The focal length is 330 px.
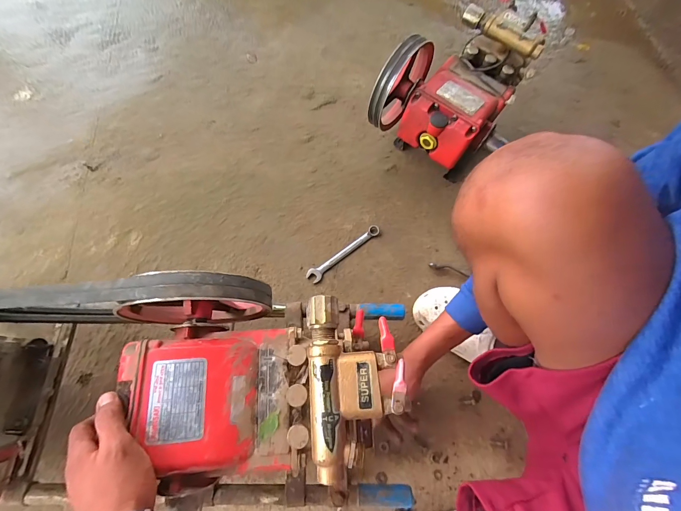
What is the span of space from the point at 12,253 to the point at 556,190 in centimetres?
91.0

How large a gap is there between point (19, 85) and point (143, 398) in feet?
3.064

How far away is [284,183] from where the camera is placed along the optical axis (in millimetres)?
740

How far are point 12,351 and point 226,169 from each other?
1.564 ft

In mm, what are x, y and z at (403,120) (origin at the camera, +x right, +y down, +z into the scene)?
(124, -263, 641)

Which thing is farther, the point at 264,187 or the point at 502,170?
the point at 264,187

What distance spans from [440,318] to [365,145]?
1.541ft

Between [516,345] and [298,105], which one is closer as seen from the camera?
[516,345]

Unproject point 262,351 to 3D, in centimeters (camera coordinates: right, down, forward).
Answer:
(-9.2, 11.3, 39.0)

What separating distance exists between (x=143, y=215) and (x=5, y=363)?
1.132 feet

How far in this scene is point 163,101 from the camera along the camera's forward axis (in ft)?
2.626

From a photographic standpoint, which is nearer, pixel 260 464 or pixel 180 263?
pixel 260 464

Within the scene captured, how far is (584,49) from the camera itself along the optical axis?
0.963 m

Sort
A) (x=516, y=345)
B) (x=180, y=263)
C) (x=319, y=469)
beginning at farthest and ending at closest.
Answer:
(x=180, y=263) > (x=516, y=345) > (x=319, y=469)

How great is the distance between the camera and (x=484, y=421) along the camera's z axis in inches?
22.87

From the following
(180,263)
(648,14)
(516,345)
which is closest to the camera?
(516,345)

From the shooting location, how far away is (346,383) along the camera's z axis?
316 mm

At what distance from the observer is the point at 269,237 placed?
69.0cm

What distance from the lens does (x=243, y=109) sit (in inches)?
31.34

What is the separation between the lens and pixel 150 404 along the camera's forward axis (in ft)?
1.118

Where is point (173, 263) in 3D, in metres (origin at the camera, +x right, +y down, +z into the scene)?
(-0.323, 0.015, 0.636)

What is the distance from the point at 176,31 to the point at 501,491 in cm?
117.4

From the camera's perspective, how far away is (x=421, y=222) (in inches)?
28.21
